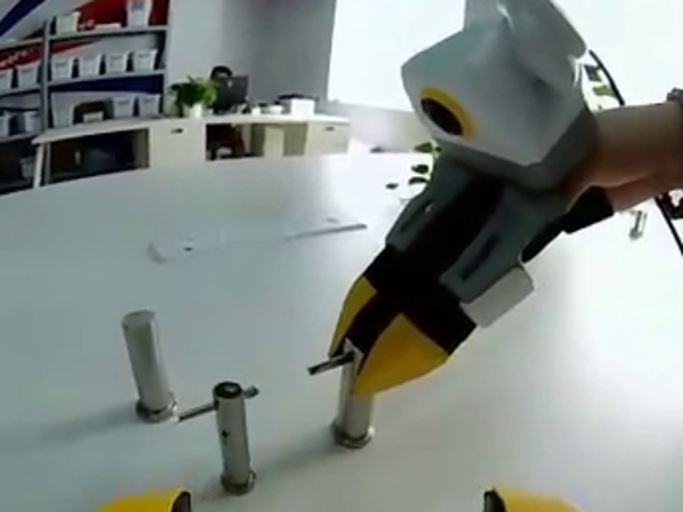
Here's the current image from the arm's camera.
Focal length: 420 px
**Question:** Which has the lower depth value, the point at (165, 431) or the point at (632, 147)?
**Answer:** The point at (632, 147)

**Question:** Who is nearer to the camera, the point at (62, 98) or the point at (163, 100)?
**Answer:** The point at (62, 98)

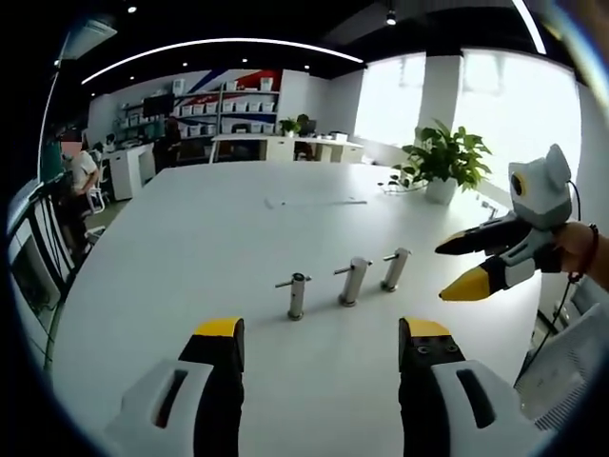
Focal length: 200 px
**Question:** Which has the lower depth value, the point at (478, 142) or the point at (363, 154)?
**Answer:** The point at (478, 142)

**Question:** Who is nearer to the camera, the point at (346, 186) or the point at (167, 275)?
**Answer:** The point at (167, 275)

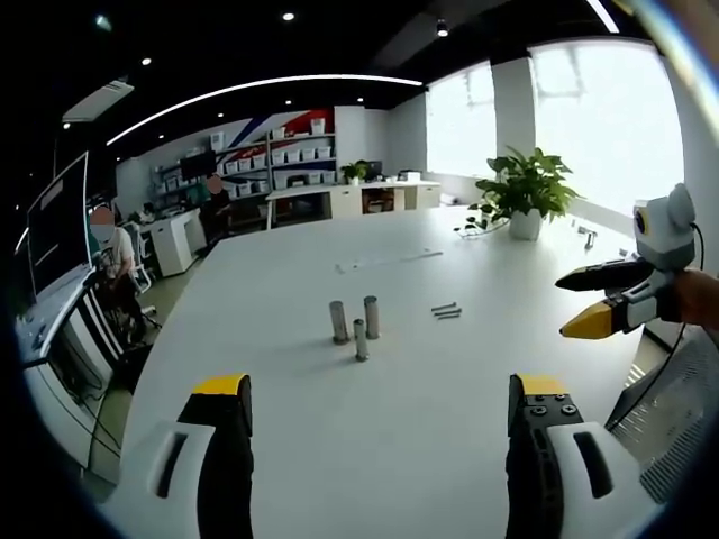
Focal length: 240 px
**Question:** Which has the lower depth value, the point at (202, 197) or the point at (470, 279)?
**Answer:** The point at (470, 279)

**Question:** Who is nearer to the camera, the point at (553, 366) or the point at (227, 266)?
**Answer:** The point at (553, 366)

